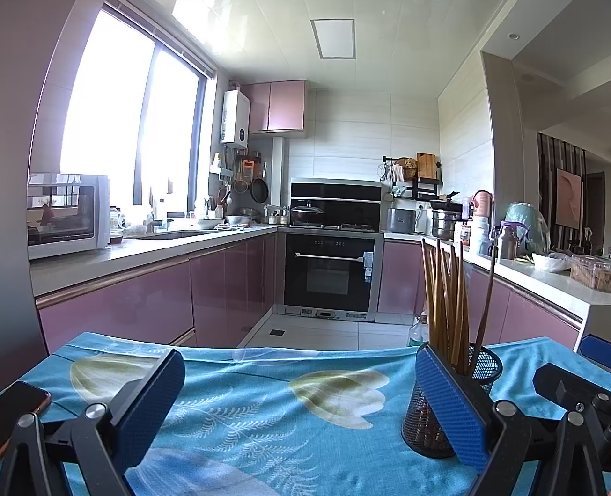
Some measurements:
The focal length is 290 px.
The camera sees the point at 195,200 at a depth of 2.34 meters.
Measured from the camera, the point at 468,417 is 0.07 meters away.
The depth of the point at 424,45 is 1.65 meters.
In this image, the depth of the point at 484,181 is roughly 1.66 meters.
The point at 288,127 lies at roughly 2.64 meters from the camera.
Judging by eye, the point at 543,250 is 1.24 meters from the camera.
